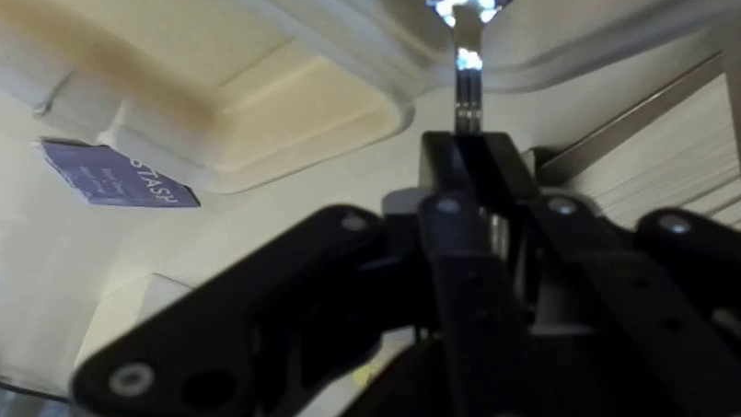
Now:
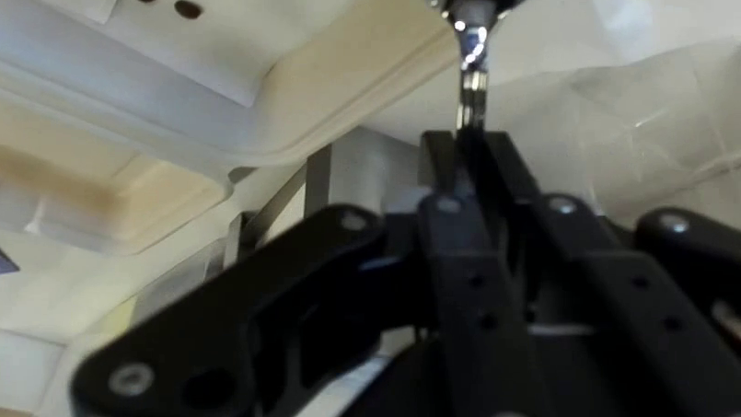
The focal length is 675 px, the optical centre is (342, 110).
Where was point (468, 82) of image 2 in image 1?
moved
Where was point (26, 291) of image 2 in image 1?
[201, 231]
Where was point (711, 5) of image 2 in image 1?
out of view
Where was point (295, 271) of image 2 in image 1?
on the gripper
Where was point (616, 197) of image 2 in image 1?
out of view
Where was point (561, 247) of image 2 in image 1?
on the gripper
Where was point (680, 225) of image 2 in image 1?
on the gripper
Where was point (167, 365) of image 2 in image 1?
on the gripper
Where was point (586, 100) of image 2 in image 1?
out of view
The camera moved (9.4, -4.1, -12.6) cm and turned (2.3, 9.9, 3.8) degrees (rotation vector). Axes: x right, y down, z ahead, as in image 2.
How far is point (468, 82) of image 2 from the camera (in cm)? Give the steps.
In image 1: it moved, so can't triangulate
Depth ≈ 16.0 cm
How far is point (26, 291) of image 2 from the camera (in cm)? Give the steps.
In image 1: (201, 231)
Lens distortion: small
Without the rotation = (201, 231) rotated by (-2.3, -9.9, -3.8) degrees = (82, 280)
Parallax in x = 82 - 26 = 56 px
Pixels from centre = 82 - 342 = -260 px
Depth = (focal length × move right - pixels from centre × move ahead) / parallax = (675 × 9.4 - (-260) × (-12.6)) / 56 = (6345 - 3276) / 56 = 3069 / 56 = 54.8 cm
